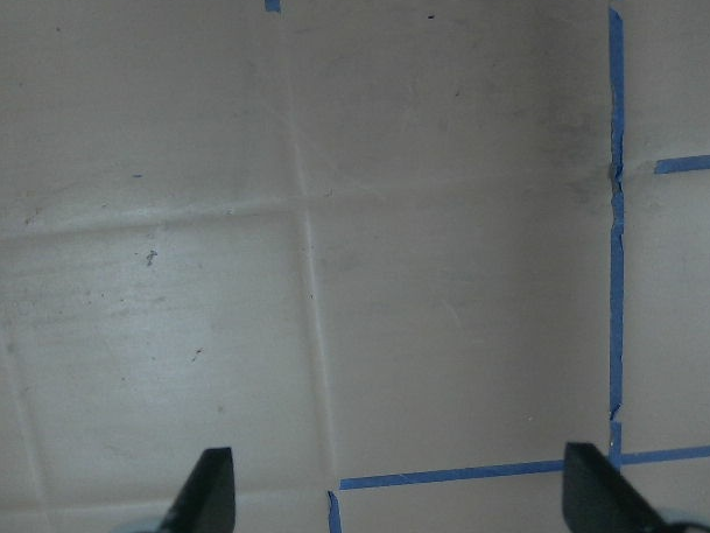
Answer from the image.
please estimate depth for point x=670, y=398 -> about 42.7 centimeters
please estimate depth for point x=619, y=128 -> about 38.6 centimeters
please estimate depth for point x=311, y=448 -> about 43.8 centimeters
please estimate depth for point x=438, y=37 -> about 37.4 centimeters
